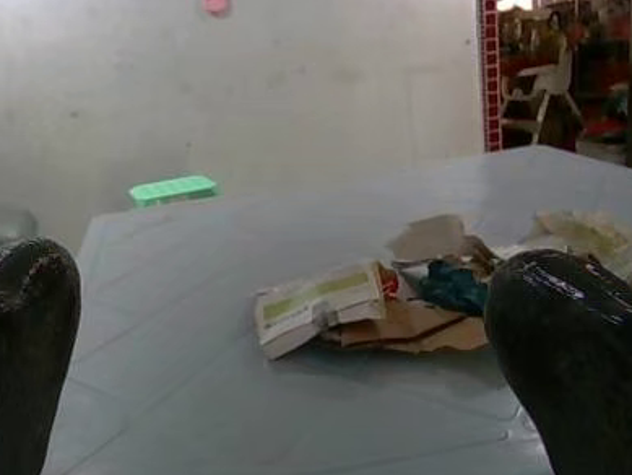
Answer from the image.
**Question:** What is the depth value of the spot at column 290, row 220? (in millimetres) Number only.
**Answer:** 892

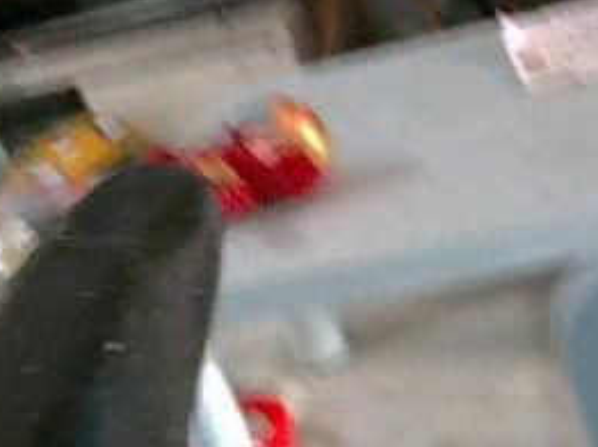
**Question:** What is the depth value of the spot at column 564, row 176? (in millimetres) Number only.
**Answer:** 833

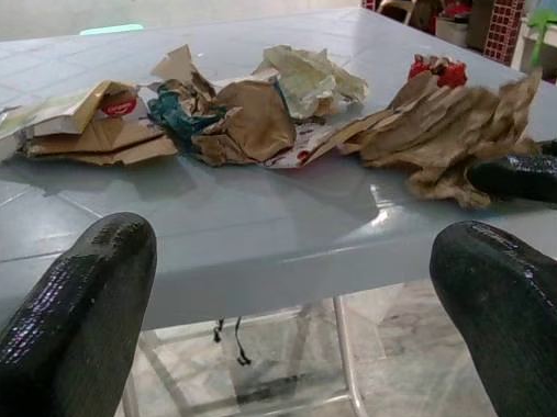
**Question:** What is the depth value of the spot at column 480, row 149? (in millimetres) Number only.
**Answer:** 302

